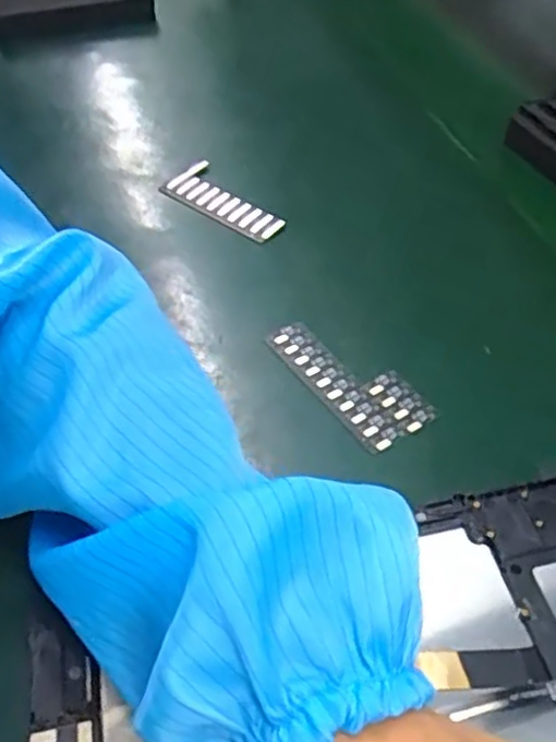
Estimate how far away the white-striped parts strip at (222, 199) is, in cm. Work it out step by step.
Edge pixels: (179, 174), (283, 228)
Actual size ≈ 8.2 cm
Size in the image = √((283 − 179)² + (228 − 174)²) = 117 px
Focal length ≈ 740 px
Distance from the camera = focal length × actual size / size in the image = 740 × 8.2 / 117 = 51.9 cm
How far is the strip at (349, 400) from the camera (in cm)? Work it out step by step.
Edge pixels: (296, 323), (409, 435)
Actual size ≈ 8.6 cm
Size in the image = √((409 − 296)² + (435 − 323)²) = 159 px
Distance from the camera = focal length × actual size / size in the image = 740 × 8.6 / 159 = 40.0 cm
